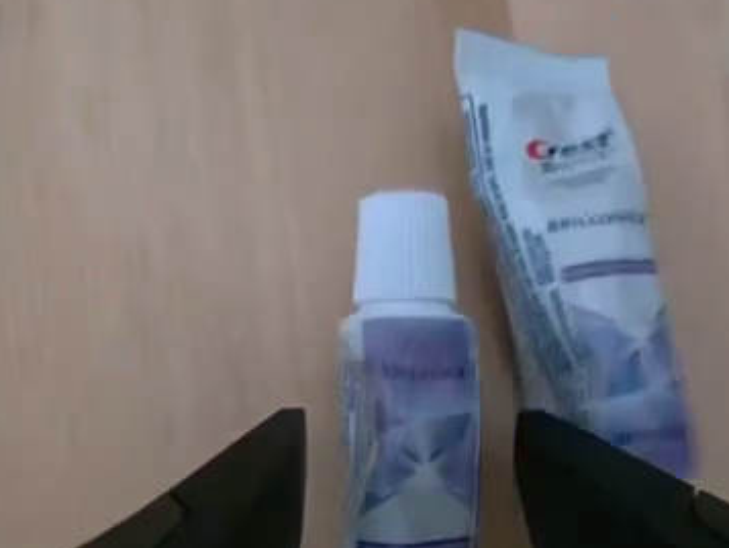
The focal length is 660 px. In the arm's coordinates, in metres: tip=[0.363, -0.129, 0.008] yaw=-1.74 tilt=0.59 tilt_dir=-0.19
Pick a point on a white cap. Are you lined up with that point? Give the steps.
White cap: pixel (405, 252)
Going straight down, the gripper lands at: (415, 444)
Offset right in the picture ≈ -0.002 m
Offset up in the picture ≈ 0.029 m
Picture right, in the arm's axes = (cos(yaw), sin(yaw)) = (cos(-1.74), sin(-1.74)) = (-0.168, -0.986)
Picture up, in the arm's axes = (-sin(yaw), cos(yaw)) = (0.986, -0.168)
Move = offset right × picture right + offset up × picture up = -0.002 × (-0.168, -0.986) + 0.029 × (0.986, -0.168) = (0.029, -0.003) m
Target = tip + move = (0.363, -0.129) + (0.029, -0.003) = (0.392, -0.132) m
Length of the move = √(0.029² + (-0.003)²) = 0.029 m
Lined up (within 0.02 m)? 0.029 ≥ 0.02, so no
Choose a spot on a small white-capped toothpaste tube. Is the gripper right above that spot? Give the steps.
Small white-capped toothpaste tube: pixel (560, 191)
Going straight down, the gripper lands at: (415, 444)
Offset right in the picture ≈ 0.024 m
Offset up in the picture ≈ 0.042 m
Picture right, in the arm's axes = (cos(yaw), sin(yaw)) = (cos(-1.74), sin(-1.74)) = (-0.168, -0.986)
Picture up, in the arm's axes = (-sin(yaw), cos(yaw)) = (0.986, -0.168)
Move = offset right × picture right + offset up × picture up = 0.024 × (-0.168, -0.986) + 0.042 × (0.986, -0.168) = (0.037, -0.031) m
Target = tip + move = (0.363, -0.129) + (0.037, -0.031) = (0.400, -0.160) m
Length of the move = √(0.037² + (-0.031)²) = 0.048 m
Lined up (within 0.02 m)? 0.048 ≥ 0.02, so no
